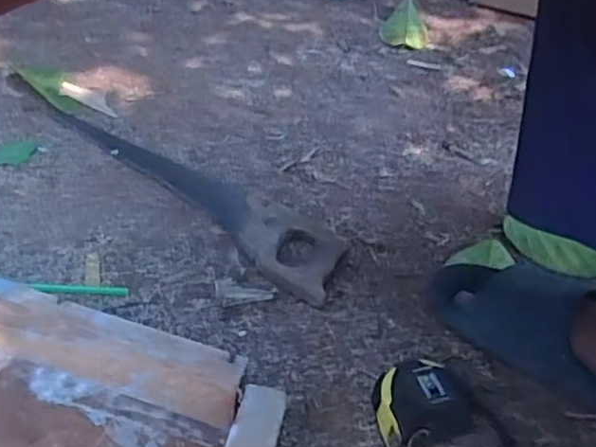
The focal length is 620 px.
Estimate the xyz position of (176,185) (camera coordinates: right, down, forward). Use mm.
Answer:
(-157, -49, 780)

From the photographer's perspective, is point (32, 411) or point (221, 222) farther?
point (221, 222)

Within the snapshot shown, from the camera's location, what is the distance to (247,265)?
66.6cm

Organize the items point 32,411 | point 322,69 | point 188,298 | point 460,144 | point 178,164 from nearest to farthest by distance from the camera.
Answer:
point 32,411 → point 188,298 → point 178,164 → point 460,144 → point 322,69

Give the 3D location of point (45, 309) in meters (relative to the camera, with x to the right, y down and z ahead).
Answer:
(-0.211, 0.071, 0.491)

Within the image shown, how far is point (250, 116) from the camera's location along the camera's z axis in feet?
3.14

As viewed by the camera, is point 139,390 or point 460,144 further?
point 460,144

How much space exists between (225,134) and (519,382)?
51.0 centimetres

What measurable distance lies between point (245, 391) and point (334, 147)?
0.52 meters

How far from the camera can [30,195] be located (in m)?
0.72

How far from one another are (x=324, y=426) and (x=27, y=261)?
354 mm

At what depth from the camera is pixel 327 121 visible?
967 millimetres

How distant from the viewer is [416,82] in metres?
1.13

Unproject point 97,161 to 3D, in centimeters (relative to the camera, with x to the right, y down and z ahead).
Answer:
(-27.2, -8.4, 80.6)

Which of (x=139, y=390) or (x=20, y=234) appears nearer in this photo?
(x=139, y=390)

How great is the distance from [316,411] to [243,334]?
107 mm

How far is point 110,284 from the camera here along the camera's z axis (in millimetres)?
618

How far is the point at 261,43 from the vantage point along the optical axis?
1208 mm

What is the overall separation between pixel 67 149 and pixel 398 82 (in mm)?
591

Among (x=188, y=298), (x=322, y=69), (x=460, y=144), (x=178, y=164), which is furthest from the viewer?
(x=322, y=69)

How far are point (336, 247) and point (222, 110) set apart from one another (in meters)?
0.37

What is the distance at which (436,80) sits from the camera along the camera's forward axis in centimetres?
113.1

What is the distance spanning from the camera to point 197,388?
1.562ft
